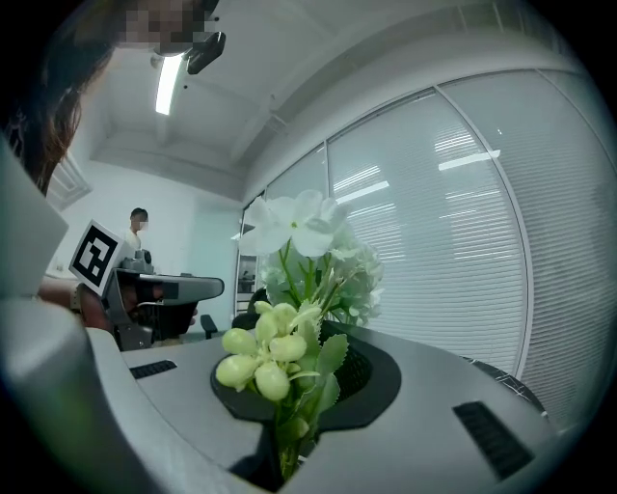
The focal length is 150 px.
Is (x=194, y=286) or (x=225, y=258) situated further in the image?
(x=225, y=258)

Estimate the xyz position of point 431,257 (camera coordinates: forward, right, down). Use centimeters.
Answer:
(57.0, 57.3, 5.2)

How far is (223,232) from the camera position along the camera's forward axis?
2.244m

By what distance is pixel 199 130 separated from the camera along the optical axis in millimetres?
1776

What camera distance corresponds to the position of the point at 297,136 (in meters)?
1.610

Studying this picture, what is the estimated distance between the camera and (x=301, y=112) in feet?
5.558

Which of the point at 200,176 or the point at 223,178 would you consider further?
the point at 223,178

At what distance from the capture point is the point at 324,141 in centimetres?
122.6

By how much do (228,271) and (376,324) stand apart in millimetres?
2292

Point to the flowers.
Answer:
(288, 290)

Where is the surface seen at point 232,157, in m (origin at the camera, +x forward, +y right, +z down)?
(2.325, -1.459, -1.672)

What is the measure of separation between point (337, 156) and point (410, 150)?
58.0cm

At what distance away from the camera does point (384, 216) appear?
0.777 m

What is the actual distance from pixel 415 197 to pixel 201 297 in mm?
918

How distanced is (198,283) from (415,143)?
45.10 inches

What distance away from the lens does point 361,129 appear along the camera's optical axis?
96.7 centimetres

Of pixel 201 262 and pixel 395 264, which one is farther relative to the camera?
pixel 201 262

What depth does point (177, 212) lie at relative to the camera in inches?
70.01
